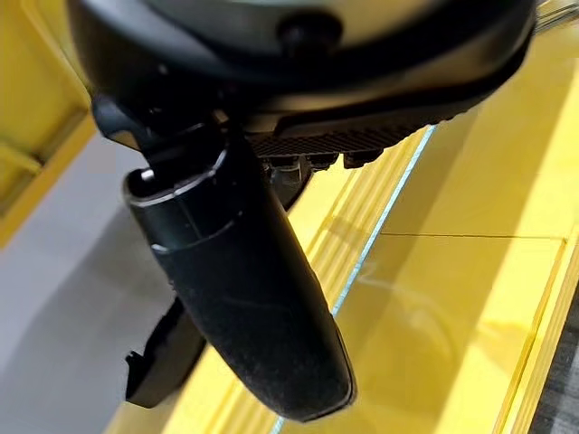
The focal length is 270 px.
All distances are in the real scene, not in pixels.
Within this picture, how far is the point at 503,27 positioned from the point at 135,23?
0.216ft

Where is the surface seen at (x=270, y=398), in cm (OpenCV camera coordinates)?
(-0.5, 5.2, 8.2)

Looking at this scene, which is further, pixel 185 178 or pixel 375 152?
pixel 375 152

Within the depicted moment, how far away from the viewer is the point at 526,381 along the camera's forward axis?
41.0 centimetres

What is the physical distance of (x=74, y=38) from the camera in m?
0.052

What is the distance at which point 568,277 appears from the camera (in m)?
0.447

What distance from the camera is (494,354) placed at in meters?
0.465

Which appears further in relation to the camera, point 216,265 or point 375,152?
point 375,152

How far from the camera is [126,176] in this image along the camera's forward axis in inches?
2.49

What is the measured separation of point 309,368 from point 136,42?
88mm

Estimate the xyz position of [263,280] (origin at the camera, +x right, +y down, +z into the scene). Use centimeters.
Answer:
(-0.6, 1.4, 7.0)

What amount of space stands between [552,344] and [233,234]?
590mm

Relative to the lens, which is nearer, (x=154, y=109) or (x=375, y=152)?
(x=154, y=109)

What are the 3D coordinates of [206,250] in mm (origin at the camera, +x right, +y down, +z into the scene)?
(-20, 6, 65)

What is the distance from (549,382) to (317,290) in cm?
74.4

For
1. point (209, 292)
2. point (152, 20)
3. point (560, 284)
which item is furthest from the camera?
point (560, 284)

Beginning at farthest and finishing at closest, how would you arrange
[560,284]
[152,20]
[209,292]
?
[560,284] > [209,292] > [152,20]

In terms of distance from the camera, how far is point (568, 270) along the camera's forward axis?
44.8 centimetres

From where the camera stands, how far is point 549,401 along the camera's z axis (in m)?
0.519

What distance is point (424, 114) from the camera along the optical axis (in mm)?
63

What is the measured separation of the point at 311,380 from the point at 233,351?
0.026 meters

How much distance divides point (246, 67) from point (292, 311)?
58 millimetres

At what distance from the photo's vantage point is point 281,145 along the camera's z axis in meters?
0.071
